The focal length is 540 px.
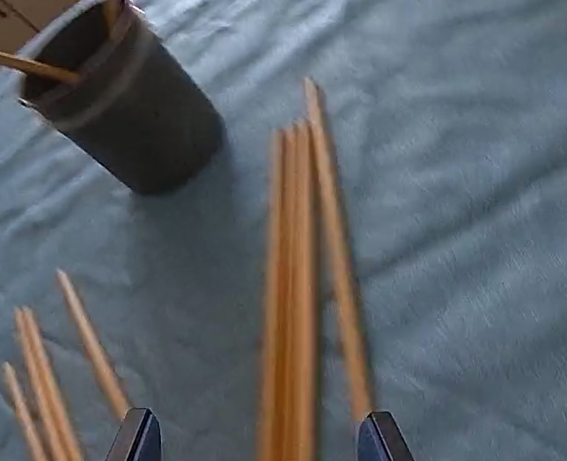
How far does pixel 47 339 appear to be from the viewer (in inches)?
12.25

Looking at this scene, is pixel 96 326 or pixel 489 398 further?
pixel 96 326

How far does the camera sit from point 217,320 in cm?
25.8

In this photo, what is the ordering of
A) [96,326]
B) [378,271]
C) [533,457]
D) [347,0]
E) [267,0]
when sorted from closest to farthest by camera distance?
[533,457] < [378,271] < [96,326] < [347,0] < [267,0]

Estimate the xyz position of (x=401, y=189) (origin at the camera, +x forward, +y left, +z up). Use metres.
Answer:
(0.248, -0.055, 0.020)

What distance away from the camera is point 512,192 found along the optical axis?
220mm

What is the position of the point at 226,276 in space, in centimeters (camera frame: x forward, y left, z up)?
(27.0, 2.8, -2.3)

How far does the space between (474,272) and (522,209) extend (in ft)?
0.116

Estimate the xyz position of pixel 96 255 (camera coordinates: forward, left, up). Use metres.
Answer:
(0.326, 0.118, -0.015)

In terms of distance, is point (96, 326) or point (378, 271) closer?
point (378, 271)

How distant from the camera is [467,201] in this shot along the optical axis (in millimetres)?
229

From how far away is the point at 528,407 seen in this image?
174 mm

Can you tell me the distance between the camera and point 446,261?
0.219 metres

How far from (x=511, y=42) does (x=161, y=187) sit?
0.218 metres

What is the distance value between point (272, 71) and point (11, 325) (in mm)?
245

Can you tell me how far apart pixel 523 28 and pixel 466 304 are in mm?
164

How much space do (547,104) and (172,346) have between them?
0.221 metres

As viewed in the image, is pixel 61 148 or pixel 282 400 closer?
pixel 282 400

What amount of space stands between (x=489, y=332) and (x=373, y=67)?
0.555 feet

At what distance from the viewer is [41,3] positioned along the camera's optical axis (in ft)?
4.483

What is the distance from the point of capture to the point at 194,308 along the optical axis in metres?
0.270

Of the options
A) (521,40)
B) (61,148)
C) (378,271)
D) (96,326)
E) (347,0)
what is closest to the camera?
(378,271)

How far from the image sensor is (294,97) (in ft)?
1.031
